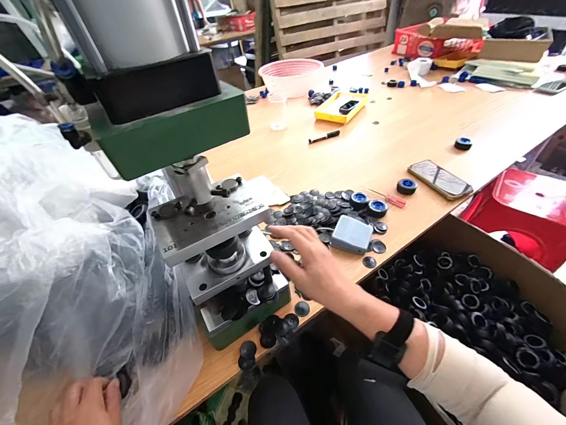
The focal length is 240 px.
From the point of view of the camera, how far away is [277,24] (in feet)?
6.992

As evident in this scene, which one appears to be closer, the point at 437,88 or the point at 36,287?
the point at 36,287

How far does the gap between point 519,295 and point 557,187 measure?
665 mm

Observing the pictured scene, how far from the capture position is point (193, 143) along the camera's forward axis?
0.214 metres

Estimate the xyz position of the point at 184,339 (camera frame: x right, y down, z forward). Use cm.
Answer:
(-16.3, 21.1, 40.6)

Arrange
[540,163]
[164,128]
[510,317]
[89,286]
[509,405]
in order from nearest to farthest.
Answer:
[164,128] < [509,405] < [89,286] < [510,317] < [540,163]

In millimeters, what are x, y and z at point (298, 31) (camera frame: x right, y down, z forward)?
(140, -1627, 2199)

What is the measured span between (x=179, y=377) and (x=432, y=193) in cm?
74.7

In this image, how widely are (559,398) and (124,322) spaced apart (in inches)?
38.83

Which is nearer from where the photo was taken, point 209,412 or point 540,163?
point 209,412

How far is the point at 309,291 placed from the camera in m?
0.326

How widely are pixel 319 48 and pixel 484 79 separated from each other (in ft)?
5.254

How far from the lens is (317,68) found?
1.317m

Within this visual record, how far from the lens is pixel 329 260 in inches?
13.37

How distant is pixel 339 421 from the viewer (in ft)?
1.870

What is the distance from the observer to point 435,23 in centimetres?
157.5

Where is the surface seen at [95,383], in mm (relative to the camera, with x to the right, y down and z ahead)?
(-264, 240, 344)

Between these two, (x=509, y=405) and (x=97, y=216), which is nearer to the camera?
(x=509, y=405)

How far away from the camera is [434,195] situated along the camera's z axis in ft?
2.303

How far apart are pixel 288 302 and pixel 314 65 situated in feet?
4.318

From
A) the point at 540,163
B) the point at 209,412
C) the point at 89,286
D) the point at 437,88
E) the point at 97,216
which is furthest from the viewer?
the point at 540,163

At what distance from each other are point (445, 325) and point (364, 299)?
0.549 metres

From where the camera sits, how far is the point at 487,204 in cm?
110.2
